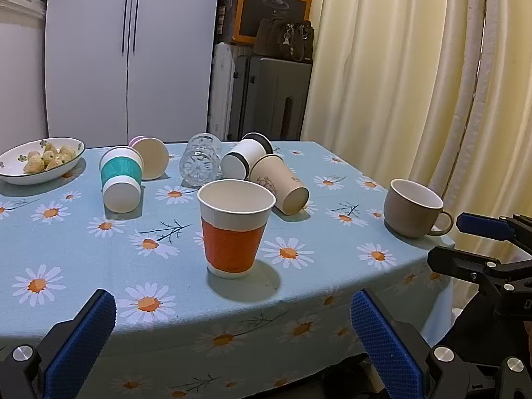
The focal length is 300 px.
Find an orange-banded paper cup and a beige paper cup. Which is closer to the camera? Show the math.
Orange-banded paper cup: pixel (237, 245), depth: about 29.3 cm
Beige paper cup: pixel (269, 172), depth: about 45.7 cm
Depths: 29.3 < 45.7
Answer: orange-banded paper cup
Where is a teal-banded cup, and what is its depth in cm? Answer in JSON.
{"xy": [120, 168], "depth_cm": 40.2}
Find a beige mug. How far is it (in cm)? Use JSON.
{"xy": [412, 207], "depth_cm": 39.1}
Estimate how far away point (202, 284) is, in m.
0.311
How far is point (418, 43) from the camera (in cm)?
81.8
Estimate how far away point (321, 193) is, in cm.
53.6
